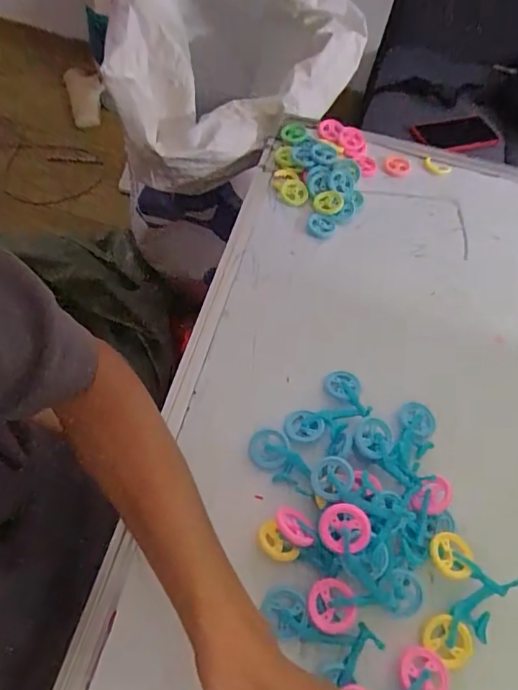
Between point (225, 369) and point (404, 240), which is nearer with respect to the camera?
point (225, 369)

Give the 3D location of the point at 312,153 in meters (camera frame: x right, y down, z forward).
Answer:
(0.057, -0.204, 0.510)

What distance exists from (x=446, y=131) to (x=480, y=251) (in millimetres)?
567

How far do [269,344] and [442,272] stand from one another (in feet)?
0.632

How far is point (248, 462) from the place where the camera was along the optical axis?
1.167 ft

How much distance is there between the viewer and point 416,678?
286mm

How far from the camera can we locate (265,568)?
314 mm

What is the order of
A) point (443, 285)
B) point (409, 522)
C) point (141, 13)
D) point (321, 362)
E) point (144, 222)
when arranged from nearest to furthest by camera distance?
point (409, 522)
point (321, 362)
point (443, 285)
point (141, 13)
point (144, 222)

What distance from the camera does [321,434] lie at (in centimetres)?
36.0

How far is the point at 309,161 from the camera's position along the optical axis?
0.510 meters

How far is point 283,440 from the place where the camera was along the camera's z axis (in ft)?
1.162

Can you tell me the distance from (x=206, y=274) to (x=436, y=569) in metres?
0.553

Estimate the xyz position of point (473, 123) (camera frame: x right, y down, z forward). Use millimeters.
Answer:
(407, -419, 909)

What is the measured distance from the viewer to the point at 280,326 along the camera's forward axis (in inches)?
16.49

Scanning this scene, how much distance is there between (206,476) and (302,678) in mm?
158

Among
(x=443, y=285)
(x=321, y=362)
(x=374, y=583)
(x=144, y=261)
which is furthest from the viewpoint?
(x=144, y=261)

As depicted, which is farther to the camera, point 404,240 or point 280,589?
point 404,240

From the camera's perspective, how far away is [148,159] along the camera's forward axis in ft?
1.704

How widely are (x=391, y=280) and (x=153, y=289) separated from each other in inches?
19.32

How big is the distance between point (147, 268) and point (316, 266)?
44.2cm

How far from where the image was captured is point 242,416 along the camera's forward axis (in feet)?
1.249

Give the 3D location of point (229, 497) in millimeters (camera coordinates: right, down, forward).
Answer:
(-21, 110, 343)

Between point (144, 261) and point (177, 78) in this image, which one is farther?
point (144, 261)
